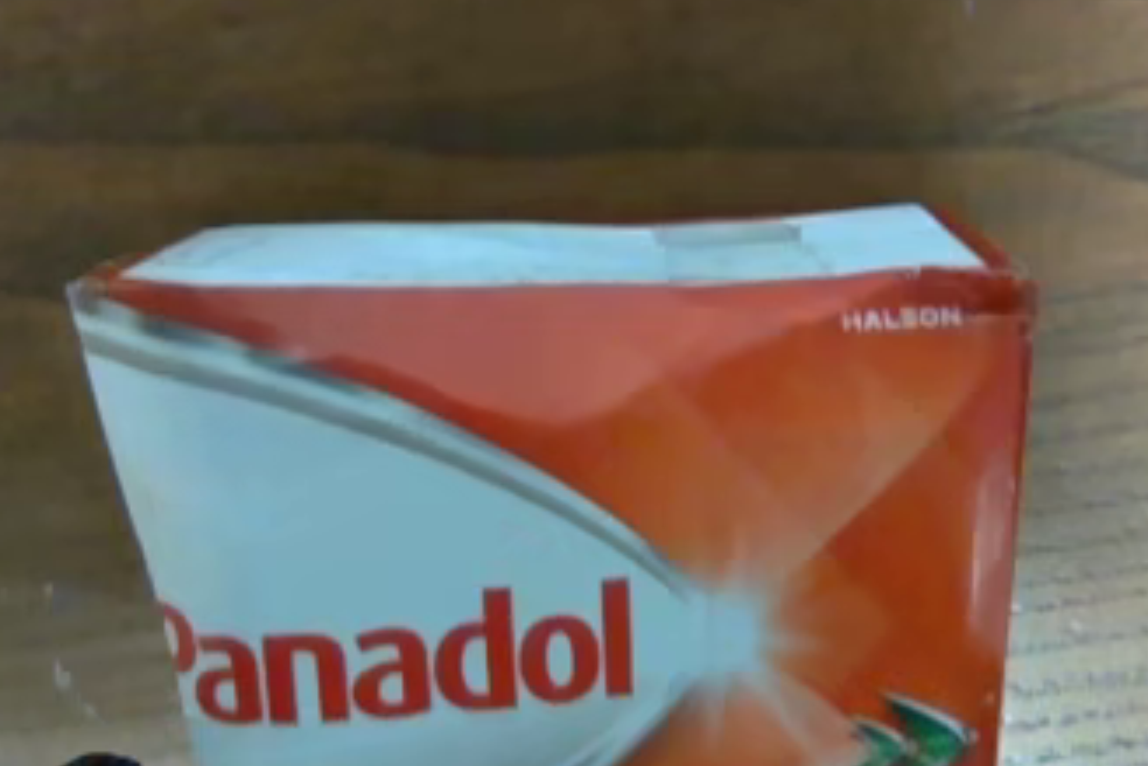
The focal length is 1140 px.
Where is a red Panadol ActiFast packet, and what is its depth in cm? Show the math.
Pixel: (568, 477)
Edges: (166, 620), (1006, 620)
Apparent size = 1006 - 166 = 840 px
Physical size ≈ 6.2 cm
Distance = focal length * physical size / apparent size = 1140 * 6.2 / 840 = 8.4 cm
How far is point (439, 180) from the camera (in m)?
0.109
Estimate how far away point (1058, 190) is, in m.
0.113
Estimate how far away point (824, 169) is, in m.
0.111
